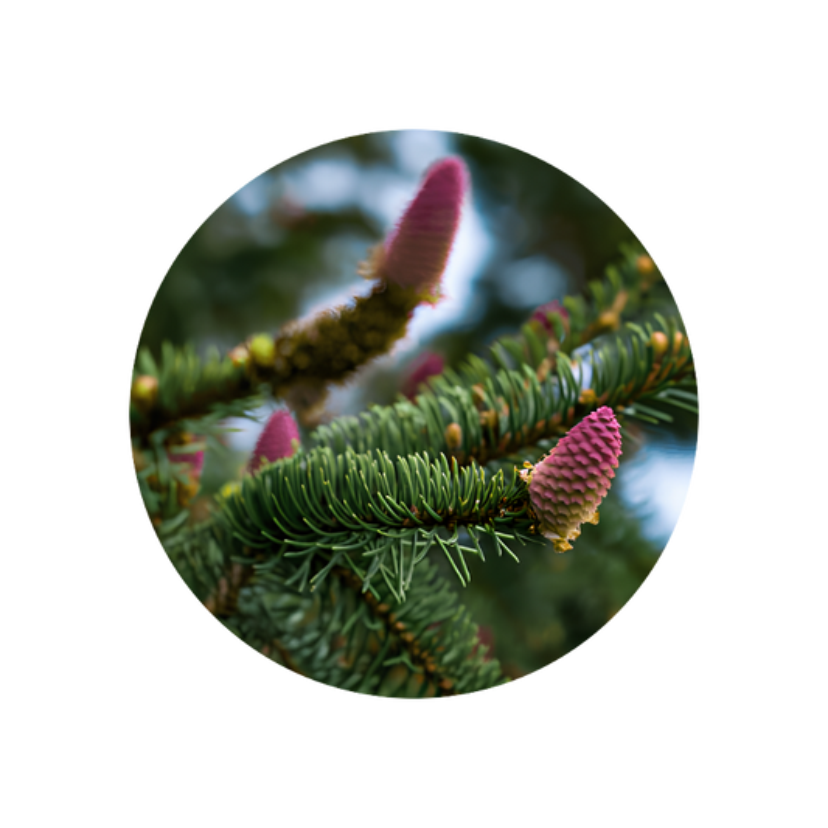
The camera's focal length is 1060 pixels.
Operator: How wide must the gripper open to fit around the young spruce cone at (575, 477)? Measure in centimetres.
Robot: Approximately 2.1 centimetres.
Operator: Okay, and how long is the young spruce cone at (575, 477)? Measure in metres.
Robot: Looks like 0.042 metres.
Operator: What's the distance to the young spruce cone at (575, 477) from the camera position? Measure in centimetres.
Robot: 31.0 centimetres, roughly.
